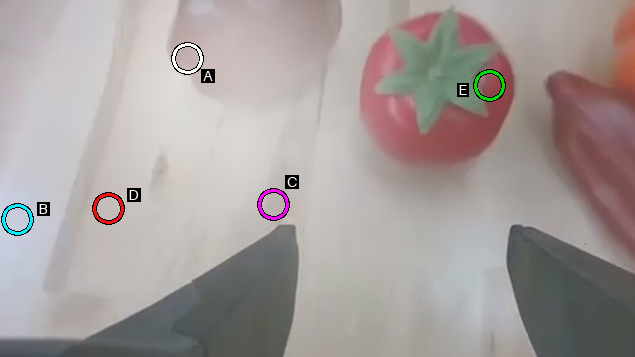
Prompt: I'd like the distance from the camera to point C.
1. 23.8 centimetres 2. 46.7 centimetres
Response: 1. 23.8 centimetres

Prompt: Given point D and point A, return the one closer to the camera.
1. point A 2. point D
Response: 1. point A

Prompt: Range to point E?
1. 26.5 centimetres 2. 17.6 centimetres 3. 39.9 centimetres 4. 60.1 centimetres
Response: 2. 17.6 centimetres

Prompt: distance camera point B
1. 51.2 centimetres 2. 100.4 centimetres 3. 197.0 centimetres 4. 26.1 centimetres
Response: 4. 26.1 centimetres

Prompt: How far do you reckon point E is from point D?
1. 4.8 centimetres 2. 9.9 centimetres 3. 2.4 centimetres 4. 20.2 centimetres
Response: 4. 20.2 centimetres

